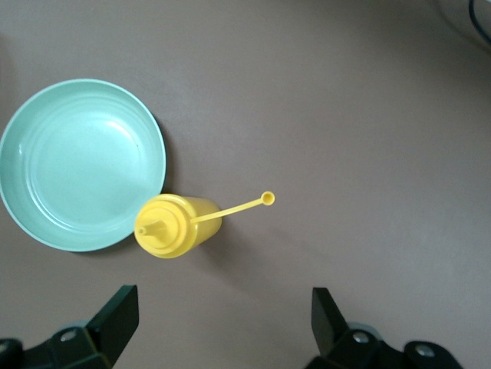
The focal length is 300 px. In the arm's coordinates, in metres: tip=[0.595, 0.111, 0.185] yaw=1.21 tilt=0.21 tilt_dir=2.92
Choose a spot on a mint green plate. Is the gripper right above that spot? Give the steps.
Mint green plate: at (82, 151)
Where the gripper would land: (241, 250)
Offset right in the image ≈ -0.193 m
Offset up in the image ≈ 0.122 m
Image right, in the arm's axes = (cos(yaw), sin(yaw)) = (cos(1.21), sin(1.21)) = (0.353, 0.936)
Image up, in the arm's axes = (-sin(yaw), cos(yaw)) = (-0.936, 0.353)
Move = offset right × image right + offset up × image up = -0.193 × (0.353, 0.936) + 0.122 × (-0.936, 0.353) = (-0.182, -0.138) m
New position = tip + move = (0.595, 0.111) + (-0.182, -0.138) = (0.413, -0.027) m
Length of the move = √((-0.182)² + (-0.138)²) = 0.228 m
Lined up (within 0.02 m)? 0.228 ≥ 0.02, so no
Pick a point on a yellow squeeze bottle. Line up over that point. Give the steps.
Yellow squeeze bottle: at (173, 223)
Where the gripper would land: (241, 250)
Offset right in the image ≈ -0.041 m
Offset up in the image ≈ 0.038 m
Image right, in the arm's axes = (cos(yaw), sin(yaw)) = (cos(1.21), sin(1.21)) = (0.353, 0.936)
Image up, in the arm's axes = (-sin(yaw), cos(yaw)) = (-0.936, 0.353)
Move = offset right × image right + offset up × image up = -0.041 × (0.353, 0.936) + 0.038 × (-0.936, 0.353) = (-0.050, -0.025) m
New position = tip + move = (0.595, 0.111) + (-0.050, -0.025) = (0.545, 0.086) m
Length of the move = √((-0.050)² + (-0.025)²) = 0.056 m
Already lined up (within 0.02 m)? 0.056 ≥ 0.02, so no
